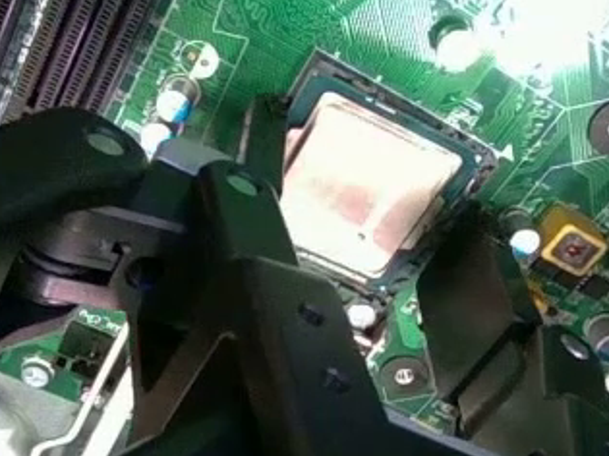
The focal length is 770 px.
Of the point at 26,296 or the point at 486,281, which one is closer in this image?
the point at 26,296

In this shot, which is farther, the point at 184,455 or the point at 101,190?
the point at 101,190

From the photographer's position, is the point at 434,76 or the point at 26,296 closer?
the point at 26,296

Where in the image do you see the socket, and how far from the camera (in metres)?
(323, 91), 0.143 metres

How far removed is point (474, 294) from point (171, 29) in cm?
7.4

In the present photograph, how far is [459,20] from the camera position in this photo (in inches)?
5.48

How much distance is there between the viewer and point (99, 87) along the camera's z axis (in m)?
0.144

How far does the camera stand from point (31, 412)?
0.675 feet

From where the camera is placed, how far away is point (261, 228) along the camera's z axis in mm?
104

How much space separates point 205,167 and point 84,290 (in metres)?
0.025

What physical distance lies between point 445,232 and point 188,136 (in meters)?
0.056

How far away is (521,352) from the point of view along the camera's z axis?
11.9 cm

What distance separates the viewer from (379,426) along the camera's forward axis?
7.6cm

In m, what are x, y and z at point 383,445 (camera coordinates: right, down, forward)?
(0.008, 0.021, 0.074)

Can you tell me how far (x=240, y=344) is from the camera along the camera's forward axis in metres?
0.084

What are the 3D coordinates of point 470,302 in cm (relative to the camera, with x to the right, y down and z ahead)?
(3.0, 1.4, 13.9)

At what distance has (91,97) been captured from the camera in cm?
14.5

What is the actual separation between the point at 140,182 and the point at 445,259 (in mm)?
71
